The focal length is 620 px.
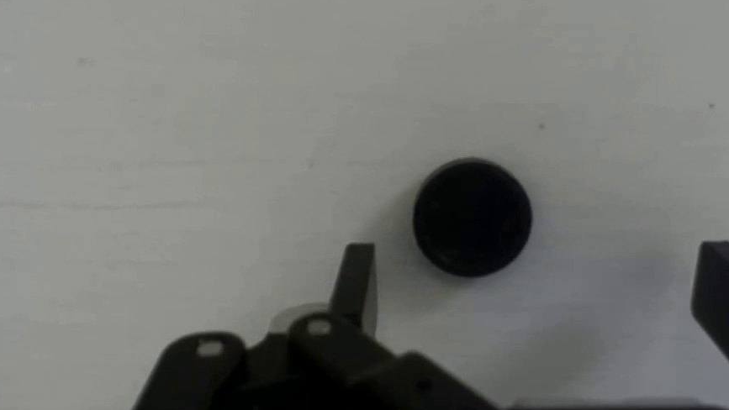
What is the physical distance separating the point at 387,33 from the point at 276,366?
0.087 meters

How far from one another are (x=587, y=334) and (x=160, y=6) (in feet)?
0.475

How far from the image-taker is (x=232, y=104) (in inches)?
6.40

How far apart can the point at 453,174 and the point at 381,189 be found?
20 mm

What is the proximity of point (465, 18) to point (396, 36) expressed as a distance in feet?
0.060

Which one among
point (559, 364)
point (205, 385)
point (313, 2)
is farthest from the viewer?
point (559, 364)

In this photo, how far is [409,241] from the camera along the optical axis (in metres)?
0.170

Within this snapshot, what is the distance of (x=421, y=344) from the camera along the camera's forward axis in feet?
0.580

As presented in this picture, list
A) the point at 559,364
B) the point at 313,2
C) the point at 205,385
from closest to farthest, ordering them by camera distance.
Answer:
the point at 205,385 < the point at 313,2 < the point at 559,364

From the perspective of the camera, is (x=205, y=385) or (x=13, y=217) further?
(x=13, y=217)

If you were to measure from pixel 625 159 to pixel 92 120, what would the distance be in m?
0.140

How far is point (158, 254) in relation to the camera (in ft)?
0.568

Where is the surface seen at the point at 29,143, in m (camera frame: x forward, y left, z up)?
(0.167, 0.086, 0.016)

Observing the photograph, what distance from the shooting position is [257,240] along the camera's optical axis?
17.1 centimetres

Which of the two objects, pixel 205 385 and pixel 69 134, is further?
pixel 69 134

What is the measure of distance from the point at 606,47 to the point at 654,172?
0.037m

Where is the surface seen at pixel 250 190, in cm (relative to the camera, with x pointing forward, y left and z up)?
(16.8, 3.0, 0.4)

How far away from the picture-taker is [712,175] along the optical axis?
16.1 cm

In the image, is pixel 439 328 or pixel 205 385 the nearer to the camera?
pixel 205 385

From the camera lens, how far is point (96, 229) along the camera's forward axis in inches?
6.77

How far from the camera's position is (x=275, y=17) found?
157 mm

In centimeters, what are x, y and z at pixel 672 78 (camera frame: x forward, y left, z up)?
(15.5, -8.1, 3.3)

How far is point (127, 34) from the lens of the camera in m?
0.160
